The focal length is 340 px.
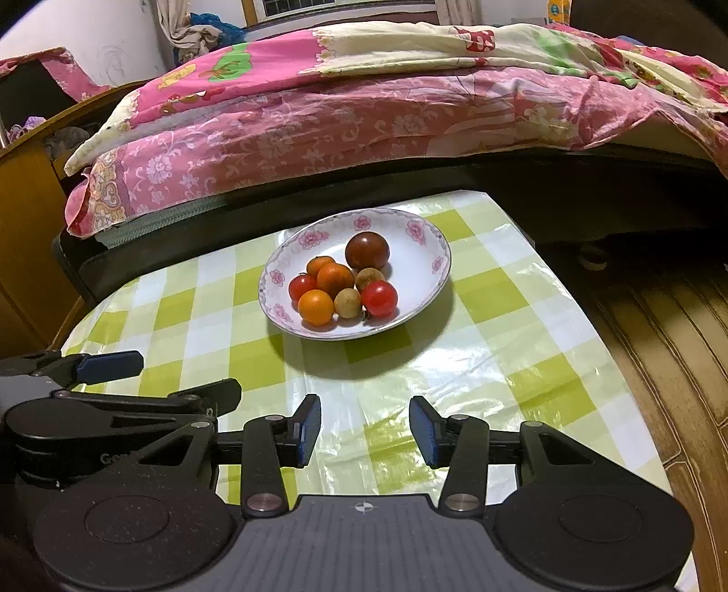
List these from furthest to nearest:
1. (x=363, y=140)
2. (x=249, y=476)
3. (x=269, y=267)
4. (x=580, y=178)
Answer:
1. (x=580, y=178)
2. (x=363, y=140)
3. (x=269, y=267)
4. (x=249, y=476)

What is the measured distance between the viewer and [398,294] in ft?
1.018

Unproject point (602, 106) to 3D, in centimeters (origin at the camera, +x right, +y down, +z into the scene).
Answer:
(35.0, -32.0, 33.2)

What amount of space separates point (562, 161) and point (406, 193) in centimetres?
24.7

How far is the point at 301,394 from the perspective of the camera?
27.0 centimetres

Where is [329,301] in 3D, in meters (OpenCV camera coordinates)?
(-0.032, -0.017, 0.288)

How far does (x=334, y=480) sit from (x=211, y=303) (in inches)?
10.00

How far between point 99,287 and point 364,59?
53.7 cm

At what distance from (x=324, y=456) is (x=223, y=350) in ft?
0.516

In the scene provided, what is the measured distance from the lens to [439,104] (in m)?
0.343

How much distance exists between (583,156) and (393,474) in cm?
50.1

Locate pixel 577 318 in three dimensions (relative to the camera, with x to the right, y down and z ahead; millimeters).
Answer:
(186, -3, 257)

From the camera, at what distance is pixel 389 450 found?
0.737 feet

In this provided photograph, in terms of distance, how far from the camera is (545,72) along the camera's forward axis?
363 millimetres

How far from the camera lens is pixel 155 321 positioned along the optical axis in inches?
14.17

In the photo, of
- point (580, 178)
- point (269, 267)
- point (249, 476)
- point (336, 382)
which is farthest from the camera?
point (580, 178)

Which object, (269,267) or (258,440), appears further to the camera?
(269,267)

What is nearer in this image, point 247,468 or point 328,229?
point 247,468

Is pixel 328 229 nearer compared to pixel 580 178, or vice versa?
pixel 328 229

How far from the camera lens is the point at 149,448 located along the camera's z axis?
6.8 centimetres

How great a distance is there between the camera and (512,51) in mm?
352

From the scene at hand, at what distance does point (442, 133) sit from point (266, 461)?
1.354ft

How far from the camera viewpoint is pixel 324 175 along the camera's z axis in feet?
1.293
